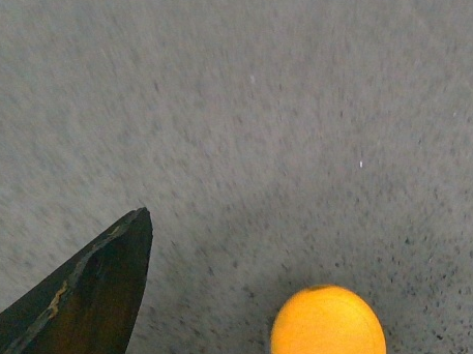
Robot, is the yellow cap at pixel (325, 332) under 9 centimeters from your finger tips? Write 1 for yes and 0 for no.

1

